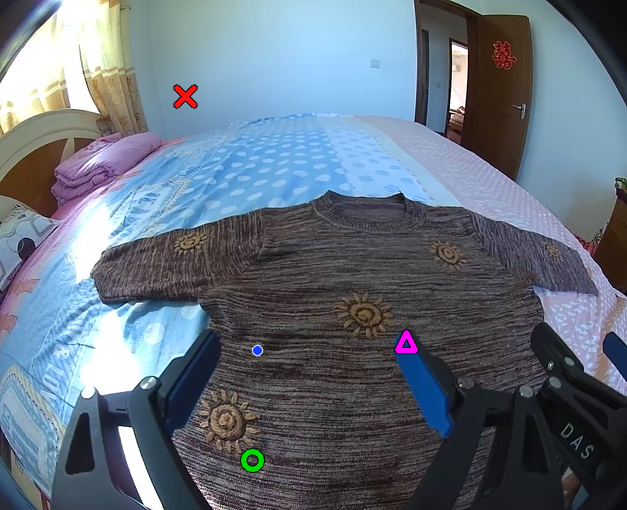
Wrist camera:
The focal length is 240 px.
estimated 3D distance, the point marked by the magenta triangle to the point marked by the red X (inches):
98
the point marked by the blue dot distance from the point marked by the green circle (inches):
4
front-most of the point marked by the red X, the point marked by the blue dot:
point marked by the blue dot
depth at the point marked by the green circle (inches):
5
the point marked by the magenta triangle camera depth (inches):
4
